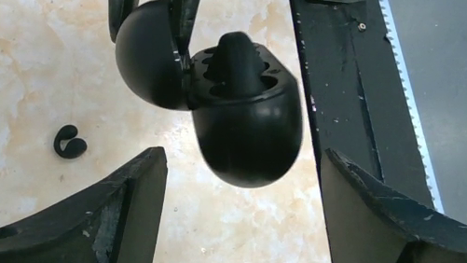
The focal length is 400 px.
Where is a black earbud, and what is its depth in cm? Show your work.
Position in the image: (75, 145)
Edge pixels: (58, 132), (80, 154)
Size in the image = √((80 - 58)² + (154 - 132)²) = 31 px
Actual size ≈ 2.5 cm
Distance = focal length · actual size / size in the image = 400 · 2.5 / 31 = 32.3 cm
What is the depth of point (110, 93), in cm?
34.6
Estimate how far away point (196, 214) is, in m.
0.330
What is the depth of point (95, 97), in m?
0.340
